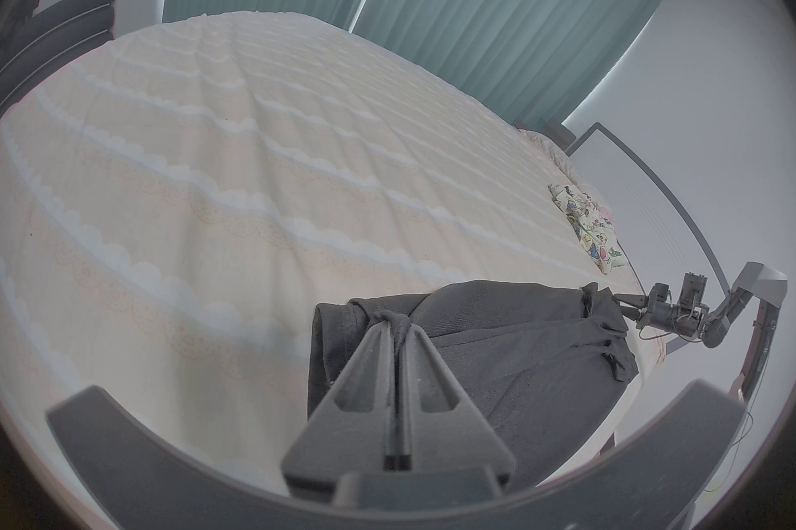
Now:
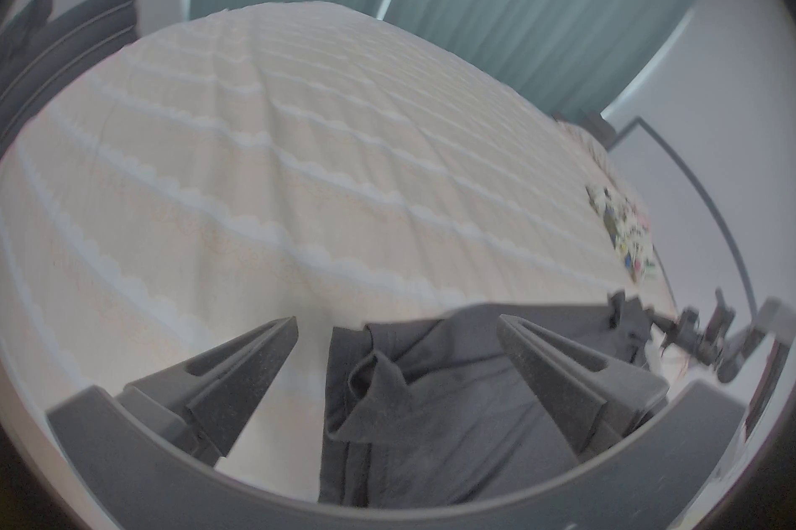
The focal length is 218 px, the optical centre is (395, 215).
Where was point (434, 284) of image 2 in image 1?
[413, 256]
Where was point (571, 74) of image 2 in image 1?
[532, 85]
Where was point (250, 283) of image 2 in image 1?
[237, 250]
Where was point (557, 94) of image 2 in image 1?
[519, 105]
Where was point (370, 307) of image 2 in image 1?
[354, 273]
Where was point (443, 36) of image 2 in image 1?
[411, 50]
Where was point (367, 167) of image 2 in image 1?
[345, 155]
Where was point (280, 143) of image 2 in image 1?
[264, 131]
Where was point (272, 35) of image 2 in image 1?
[252, 40]
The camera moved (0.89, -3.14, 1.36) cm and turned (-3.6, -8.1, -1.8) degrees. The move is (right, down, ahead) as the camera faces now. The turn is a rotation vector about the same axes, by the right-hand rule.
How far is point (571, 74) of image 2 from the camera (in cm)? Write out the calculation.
In image 1: (532, 85)
Lens distortion: too large to triangulate
Depth by eye ≈ 111.1 cm
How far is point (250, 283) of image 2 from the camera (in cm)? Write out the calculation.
In image 1: (237, 250)
Lens distortion: too large to triangulate
Depth by eye ≈ 11.8 cm
